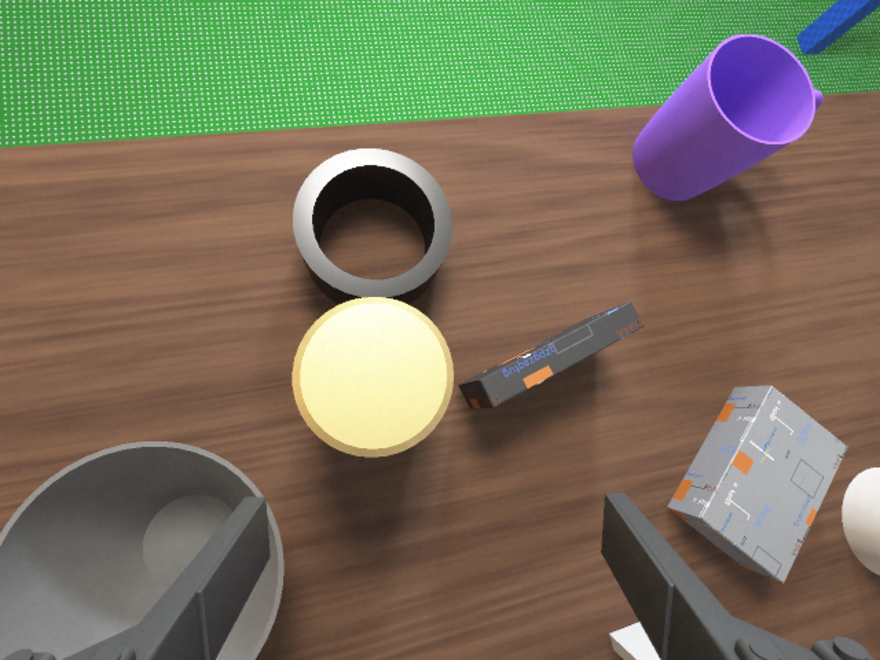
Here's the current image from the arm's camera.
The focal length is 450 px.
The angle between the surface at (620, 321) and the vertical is 90°.
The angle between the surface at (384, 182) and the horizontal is 90°.
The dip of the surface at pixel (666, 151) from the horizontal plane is 87°.
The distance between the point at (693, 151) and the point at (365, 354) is 27.7 cm.
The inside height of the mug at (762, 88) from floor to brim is 8.2 cm.
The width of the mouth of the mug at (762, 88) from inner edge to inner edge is 7.7 cm.
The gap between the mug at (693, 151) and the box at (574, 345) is 12.5 cm.
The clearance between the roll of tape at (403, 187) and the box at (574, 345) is 6.7 cm.
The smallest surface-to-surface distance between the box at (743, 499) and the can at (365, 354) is 19.7 cm.
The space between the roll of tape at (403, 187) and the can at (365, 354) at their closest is 1.3 cm.
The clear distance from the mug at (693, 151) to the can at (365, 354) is 23.5 cm.
